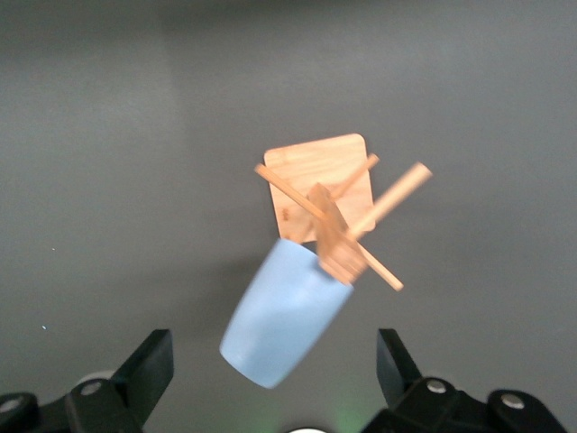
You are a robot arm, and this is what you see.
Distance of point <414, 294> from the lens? Approximately 622 millimetres.
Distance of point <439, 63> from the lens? Approximately 537 millimetres.
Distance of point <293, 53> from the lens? Approximately 537 millimetres.
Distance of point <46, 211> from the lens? Approximately 597 millimetres.
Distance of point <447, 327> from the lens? Approximately 635 millimetres.
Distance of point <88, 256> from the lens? Approximately 614 millimetres.
